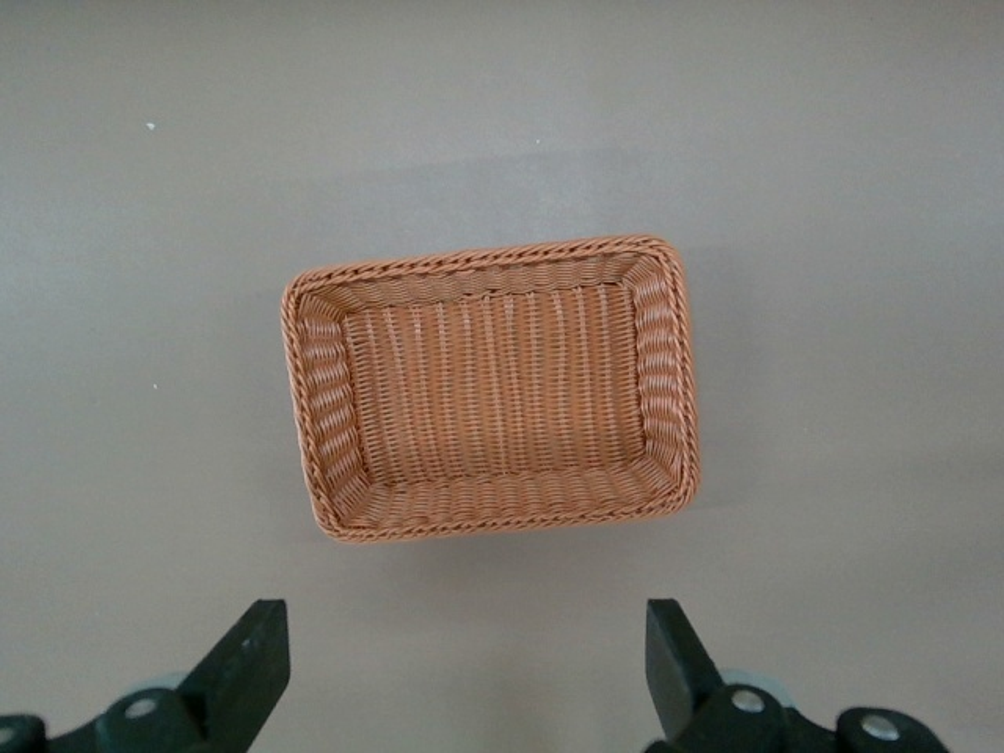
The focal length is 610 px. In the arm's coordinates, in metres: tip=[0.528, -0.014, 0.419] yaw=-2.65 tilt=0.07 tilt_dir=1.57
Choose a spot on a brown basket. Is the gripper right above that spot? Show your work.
Brown basket: pixel (499, 388)
Where the gripper would land: (511, 382)
Gap right in the picture ≈ -0.011 m
Gap up in the picture ≈ -0.006 m
Picture right, in the arm's axes = (cos(yaw), sin(yaw)) = (cos(-2.65), sin(-2.65)) = (-0.882, -0.472)
Picture up, in the arm's axes = (-sin(yaw), cos(yaw)) = (0.472, -0.882)
Move = gap right × picture right + gap up × picture up = -0.011 × (-0.882, -0.472) + (-0.006) × (0.472, -0.882) = (0.007, 0.010) m
Target = tip + move = (0.528, -0.014) + (0.007, 0.010) = (0.535, -0.004) m
Distance to move = √(0.007² + 0.010²) = 0.012 m
Lined up (within 0.02 m)? 0.012 < 0.02, so yes
